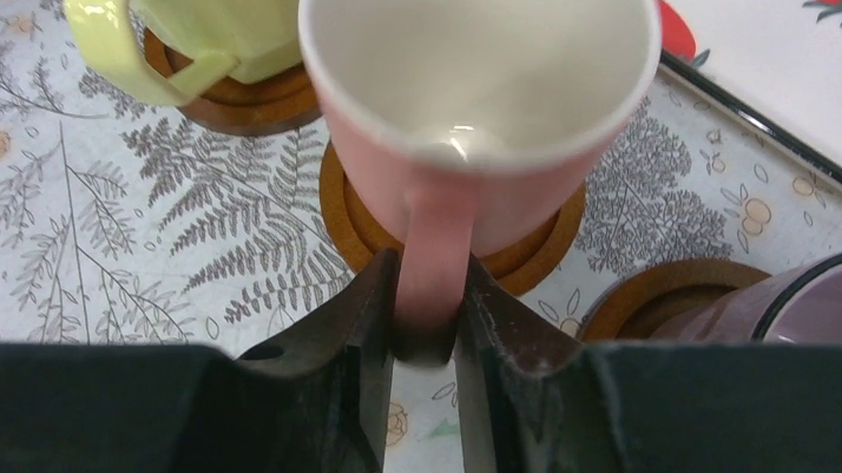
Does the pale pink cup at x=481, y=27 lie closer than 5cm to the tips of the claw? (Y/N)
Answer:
N
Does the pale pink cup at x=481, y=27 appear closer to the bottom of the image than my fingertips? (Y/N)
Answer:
N
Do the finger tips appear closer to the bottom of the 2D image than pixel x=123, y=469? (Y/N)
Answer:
N
